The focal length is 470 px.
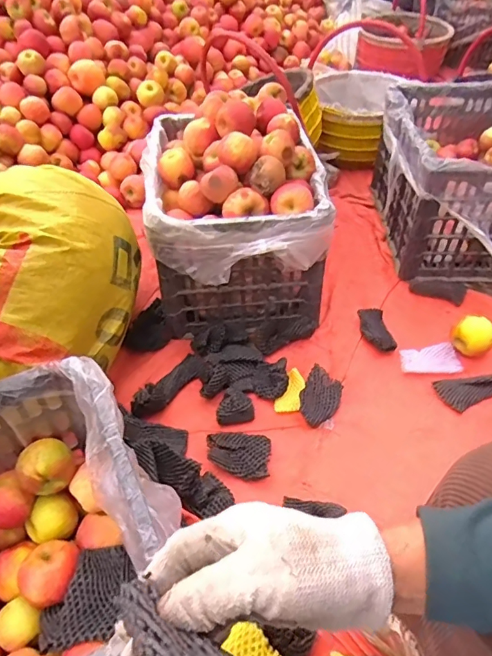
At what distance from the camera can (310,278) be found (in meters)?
0.98

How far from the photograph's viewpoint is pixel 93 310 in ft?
2.65

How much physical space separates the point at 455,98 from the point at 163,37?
116.7 cm

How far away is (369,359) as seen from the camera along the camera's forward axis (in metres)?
1.00

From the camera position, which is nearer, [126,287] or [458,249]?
[126,287]

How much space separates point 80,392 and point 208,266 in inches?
15.32

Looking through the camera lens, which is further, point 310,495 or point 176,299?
point 176,299

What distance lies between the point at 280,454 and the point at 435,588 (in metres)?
0.60

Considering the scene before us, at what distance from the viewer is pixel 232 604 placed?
0.23m

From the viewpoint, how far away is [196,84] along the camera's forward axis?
1698mm

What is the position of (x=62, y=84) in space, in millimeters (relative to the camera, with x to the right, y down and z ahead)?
(-561, -746, 1452)

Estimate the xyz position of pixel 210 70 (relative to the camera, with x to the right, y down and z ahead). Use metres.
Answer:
(-0.142, -1.024, 1.889)

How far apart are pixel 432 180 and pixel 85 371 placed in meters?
0.81

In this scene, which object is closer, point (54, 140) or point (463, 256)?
point (463, 256)

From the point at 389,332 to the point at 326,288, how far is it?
0.21 meters

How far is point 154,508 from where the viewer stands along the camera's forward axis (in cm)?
54.0

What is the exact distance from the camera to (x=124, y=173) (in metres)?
1.40

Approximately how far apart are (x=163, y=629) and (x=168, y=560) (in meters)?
0.04

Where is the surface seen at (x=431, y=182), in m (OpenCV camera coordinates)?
(0.394, -0.308, 1.006)

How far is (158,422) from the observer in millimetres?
880

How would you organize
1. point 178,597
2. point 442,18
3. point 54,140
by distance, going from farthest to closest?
point 442,18
point 54,140
point 178,597

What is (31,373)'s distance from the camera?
595mm

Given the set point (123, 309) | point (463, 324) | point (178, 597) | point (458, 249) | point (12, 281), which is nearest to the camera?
point (178, 597)
